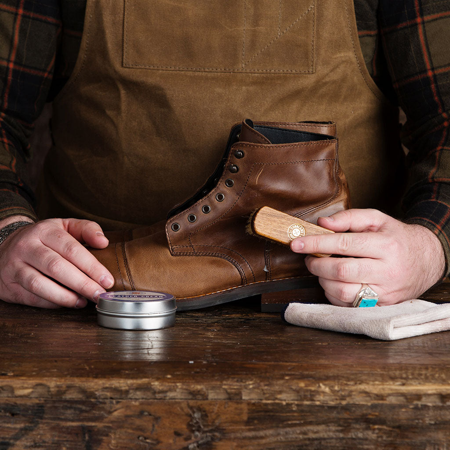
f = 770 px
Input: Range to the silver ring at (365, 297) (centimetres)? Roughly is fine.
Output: ~80 centimetres
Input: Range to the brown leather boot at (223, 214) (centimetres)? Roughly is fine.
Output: ~82 centimetres
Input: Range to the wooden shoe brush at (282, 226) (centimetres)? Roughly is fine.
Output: ~79 centimetres
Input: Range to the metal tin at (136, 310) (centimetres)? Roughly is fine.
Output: ~74 centimetres
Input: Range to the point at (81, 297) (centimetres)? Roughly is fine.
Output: ~81 centimetres
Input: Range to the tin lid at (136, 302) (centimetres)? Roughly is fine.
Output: ~74 centimetres
